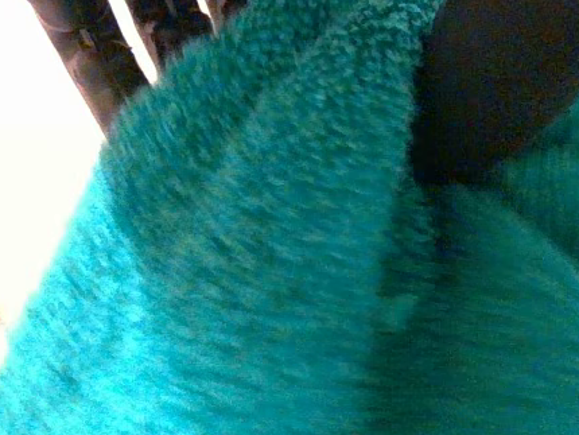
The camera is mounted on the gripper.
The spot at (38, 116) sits 430 mm from the camera.
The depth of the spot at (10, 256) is 433 mm.
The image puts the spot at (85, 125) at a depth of 435 mm.
